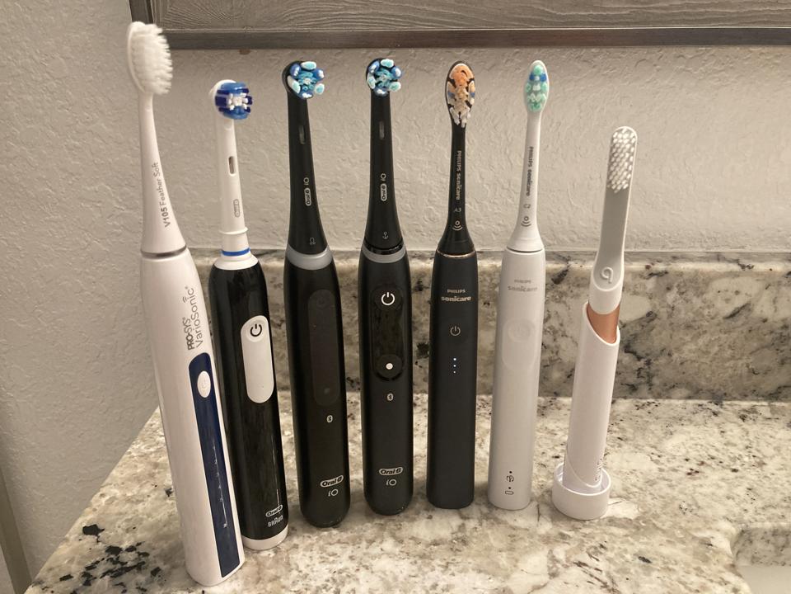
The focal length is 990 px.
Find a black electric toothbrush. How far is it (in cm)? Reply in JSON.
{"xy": [245, 344], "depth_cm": 47.8}
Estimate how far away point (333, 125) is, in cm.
61.5
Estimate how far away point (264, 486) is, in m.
0.506
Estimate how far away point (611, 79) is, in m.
0.597
